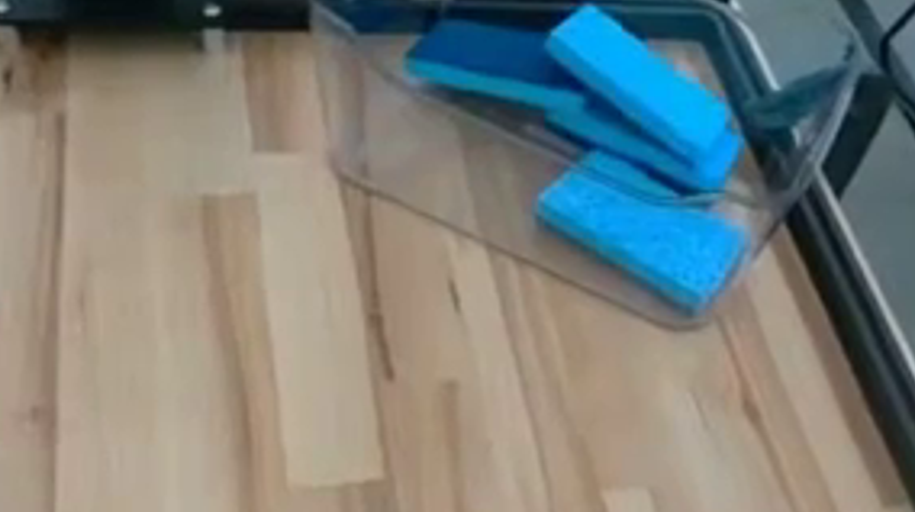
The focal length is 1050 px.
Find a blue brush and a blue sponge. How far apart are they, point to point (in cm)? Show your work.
Blue brush: pixel (475, 56), depth ≈ 58.8 cm
Blue sponge: pixel (658, 239), depth ≈ 55.1 cm
Offset in the image plane ≈ 14.8 cm
Depth offset = 58.8 - 55.1 = 3.7 cm
Distance = √(offset in the image plane² + depth offset²) = √(14.8² + 3.7²) = 15.3 cm
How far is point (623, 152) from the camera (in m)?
0.58
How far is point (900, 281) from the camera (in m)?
1.83
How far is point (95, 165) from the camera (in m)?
0.53
